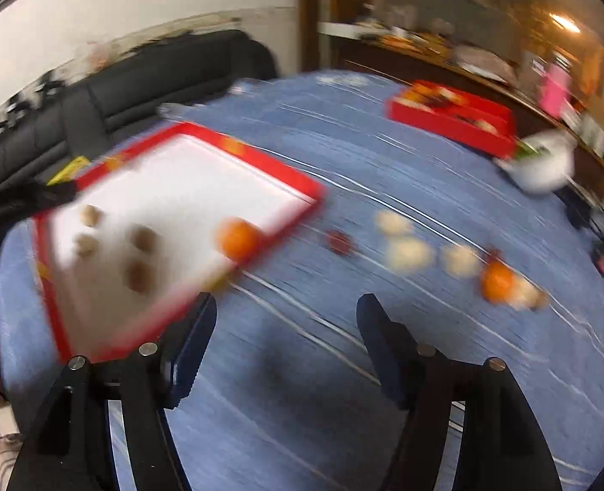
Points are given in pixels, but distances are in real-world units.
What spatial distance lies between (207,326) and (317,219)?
0.552 ft

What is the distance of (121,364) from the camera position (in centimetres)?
6.4

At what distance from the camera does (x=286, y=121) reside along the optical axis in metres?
0.380

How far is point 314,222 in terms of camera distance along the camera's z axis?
24.1 centimetres

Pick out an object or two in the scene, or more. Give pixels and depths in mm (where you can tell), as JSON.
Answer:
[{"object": "dark red fruit", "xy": [339, 241], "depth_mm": 210}, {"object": "red box", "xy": [455, 121], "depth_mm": 335}, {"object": "white bowl", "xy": [543, 166]}]

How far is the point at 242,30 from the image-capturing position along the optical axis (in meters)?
0.955

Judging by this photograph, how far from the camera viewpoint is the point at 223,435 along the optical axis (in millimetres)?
124

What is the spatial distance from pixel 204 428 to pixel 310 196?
21.3 centimetres

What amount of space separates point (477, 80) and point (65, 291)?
3.113ft

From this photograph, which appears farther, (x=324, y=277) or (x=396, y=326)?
(x=324, y=277)

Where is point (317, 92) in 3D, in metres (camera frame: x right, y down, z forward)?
(0.036, -0.311, 0.472)

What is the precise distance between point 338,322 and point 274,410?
0.074 meters

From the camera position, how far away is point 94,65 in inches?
26.59

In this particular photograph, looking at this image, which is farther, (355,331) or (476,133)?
(476,133)

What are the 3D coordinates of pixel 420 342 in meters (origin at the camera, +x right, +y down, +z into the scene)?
(0.086, 0.070, 0.167)

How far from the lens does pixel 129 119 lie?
846mm

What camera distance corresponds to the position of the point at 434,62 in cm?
58.7

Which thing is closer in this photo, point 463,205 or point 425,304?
point 425,304
